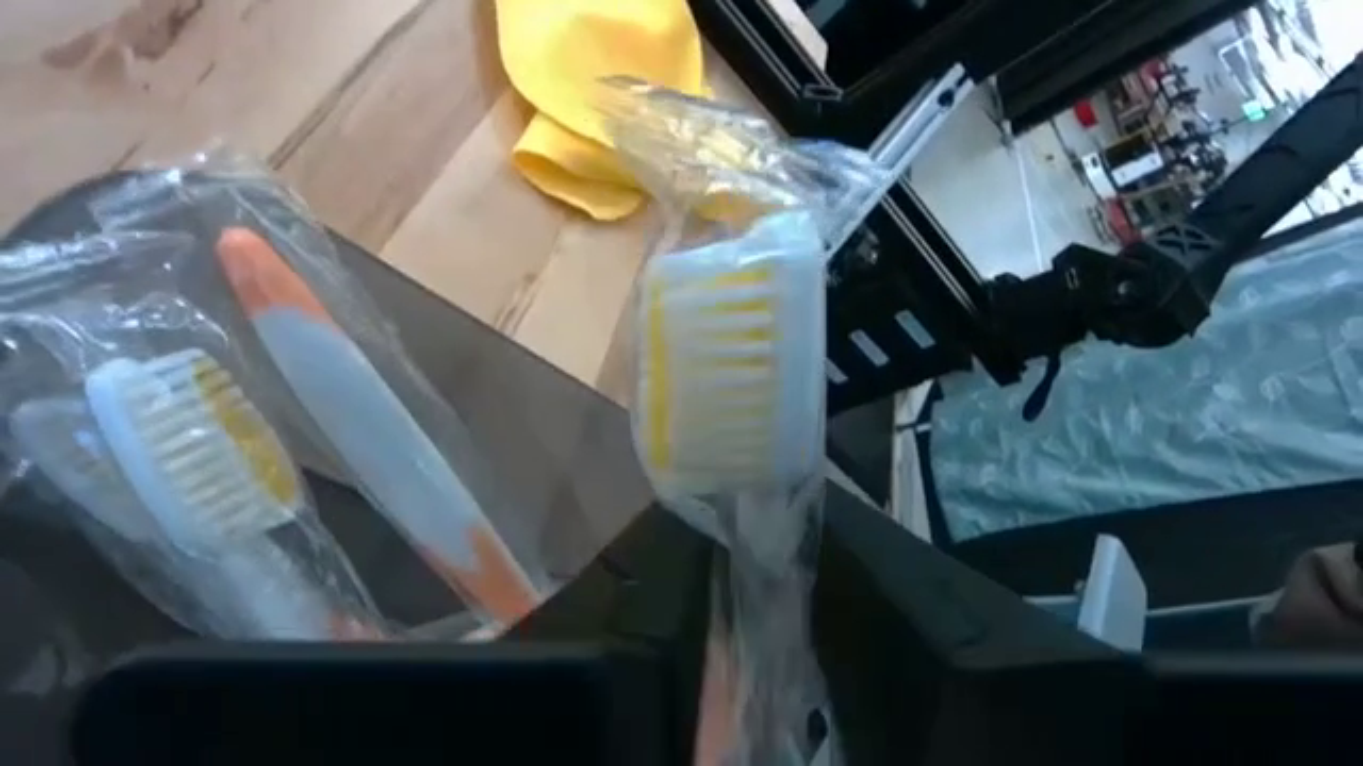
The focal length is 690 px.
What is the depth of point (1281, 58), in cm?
422.7
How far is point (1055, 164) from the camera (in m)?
5.111
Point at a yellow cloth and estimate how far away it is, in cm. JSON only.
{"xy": [576, 41], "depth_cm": 29.6}
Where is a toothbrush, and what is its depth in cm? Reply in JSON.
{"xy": [422, 498], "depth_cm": 11.3}
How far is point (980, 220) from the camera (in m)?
3.996
